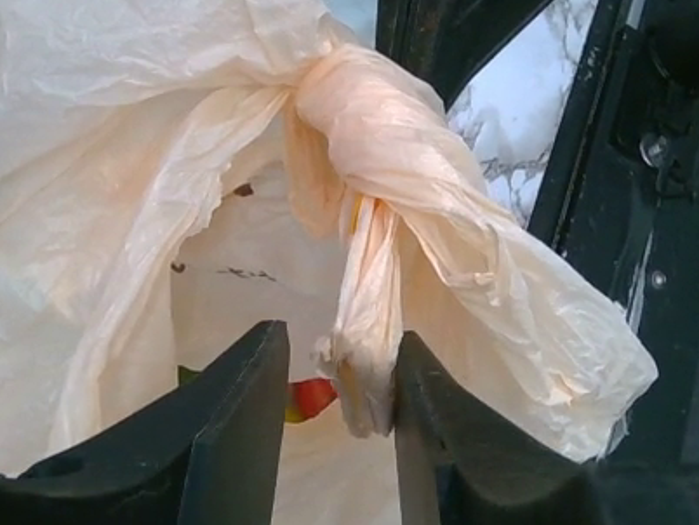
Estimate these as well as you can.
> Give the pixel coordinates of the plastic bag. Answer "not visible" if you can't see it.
(42, 185)
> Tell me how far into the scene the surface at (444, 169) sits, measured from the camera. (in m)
0.136 m.
